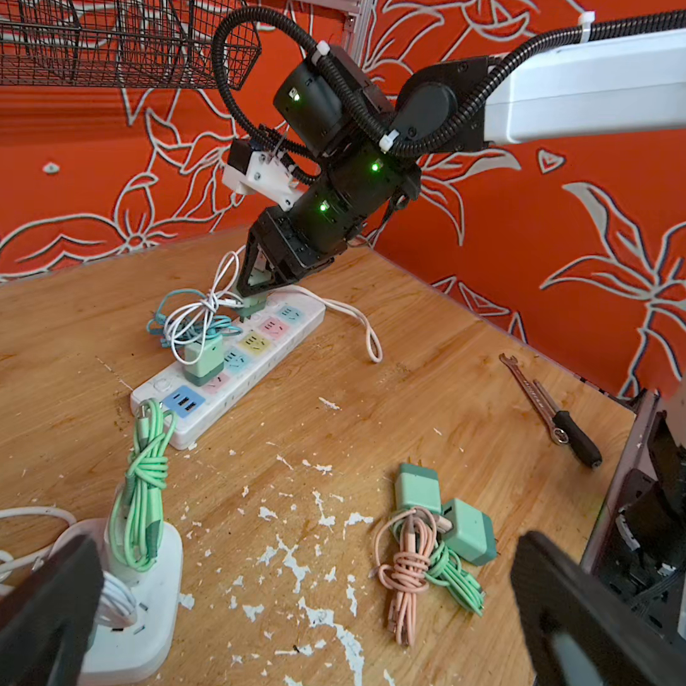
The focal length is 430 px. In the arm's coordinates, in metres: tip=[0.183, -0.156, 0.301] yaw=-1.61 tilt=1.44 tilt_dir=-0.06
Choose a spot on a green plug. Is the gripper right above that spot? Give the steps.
Green plug: pixel (471, 535)
Spot straight below the gripper: below the picture
Offset right in the picture ≈ 0.205 m
Offset up in the picture ≈ 0.166 m
Picture right, in the arm's axes = (cos(yaw), sin(yaw)) = (cos(-1.61), sin(-1.61)) = (-0.039, -0.999)
Picture up, in the arm's axes = (-sin(yaw), cos(yaw)) = (0.999, -0.039)
Move = offset right * picture right + offset up * picture up = 0.205 * (-0.039, -0.999) + 0.166 * (0.999, -0.039) = (0.158, -0.211) m
New position = tip + move = (0.183, -0.156) + (0.158, -0.211) = (0.341, -0.367) m
Length of the move = sqrt(0.158^2 + (-0.211)^2) = 0.264 m
Lined up (within 0.02 m)? 0.264 >= 0.02, so no
